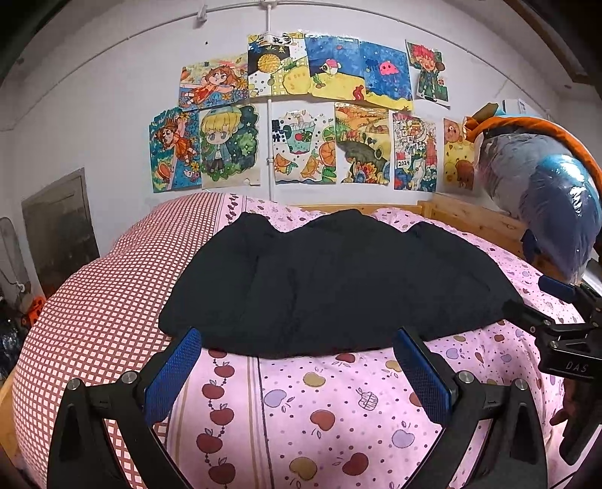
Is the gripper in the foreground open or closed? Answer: It is open.
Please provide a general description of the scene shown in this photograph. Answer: The photograph shows a room in which a piece of black fabric lies on a surface covered with pink, fruit-patterned bedding. Colourful drawings are displayed on the white wall behind it, and bulky items, one of them wrapped in plastic, are piled on the right. Black gripper parts with blue pads are visible in the foreground.
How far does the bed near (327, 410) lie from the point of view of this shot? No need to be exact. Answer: Around 160 mm.
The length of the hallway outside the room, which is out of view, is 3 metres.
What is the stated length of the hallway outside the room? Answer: The stated length of the hallway is 3 metres.
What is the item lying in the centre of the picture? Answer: A piece of black fabric.
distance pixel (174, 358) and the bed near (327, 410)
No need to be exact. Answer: ~136 mm
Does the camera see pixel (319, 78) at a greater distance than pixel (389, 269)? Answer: yes
